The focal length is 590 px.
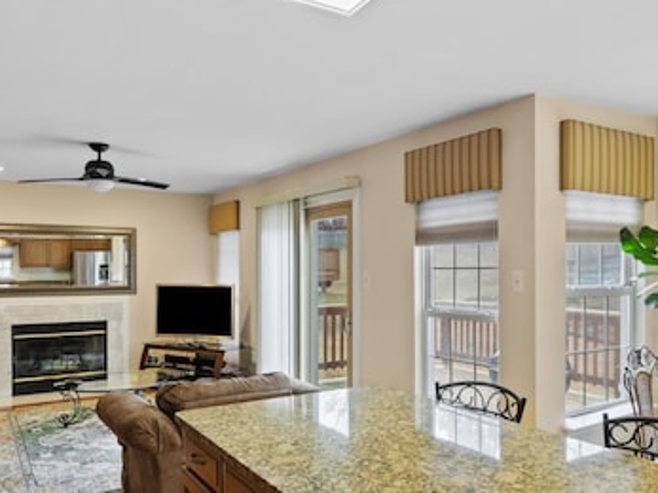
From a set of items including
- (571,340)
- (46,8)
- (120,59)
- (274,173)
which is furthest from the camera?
(274,173)

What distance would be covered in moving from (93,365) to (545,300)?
18.2 ft

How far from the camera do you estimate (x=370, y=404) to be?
235 centimetres

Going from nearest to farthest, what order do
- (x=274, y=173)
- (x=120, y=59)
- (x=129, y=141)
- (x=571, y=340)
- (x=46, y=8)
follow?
(x=46, y=8) → (x=120, y=59) → (x=571, y=340) → (x=129, y=141) → (x=274, y=173)

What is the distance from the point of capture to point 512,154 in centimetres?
348

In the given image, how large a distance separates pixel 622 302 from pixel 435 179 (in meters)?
1.55

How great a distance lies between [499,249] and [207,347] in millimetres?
3926

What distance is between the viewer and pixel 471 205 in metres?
3.81

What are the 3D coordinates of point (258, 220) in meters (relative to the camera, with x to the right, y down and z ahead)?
(-0.75, -0.27, 6.58)

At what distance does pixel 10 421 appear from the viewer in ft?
18.8

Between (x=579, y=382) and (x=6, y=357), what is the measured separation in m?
5.86

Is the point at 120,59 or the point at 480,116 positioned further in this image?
the point at 480,116

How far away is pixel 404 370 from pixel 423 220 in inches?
43.5

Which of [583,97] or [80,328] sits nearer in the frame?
[583,97]

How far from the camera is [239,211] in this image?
695cm

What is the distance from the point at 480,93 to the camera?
11.1 feet

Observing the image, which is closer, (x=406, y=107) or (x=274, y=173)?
(x=406, y=107)

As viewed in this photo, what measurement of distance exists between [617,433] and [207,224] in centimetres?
563

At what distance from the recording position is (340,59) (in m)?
2.91

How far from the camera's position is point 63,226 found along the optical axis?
6.95 metres

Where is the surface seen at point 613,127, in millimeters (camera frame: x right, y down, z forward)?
(1794, -739, 3638)

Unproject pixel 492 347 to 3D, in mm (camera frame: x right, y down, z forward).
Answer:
(1095, 681, 3810)

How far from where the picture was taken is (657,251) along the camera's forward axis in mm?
3653
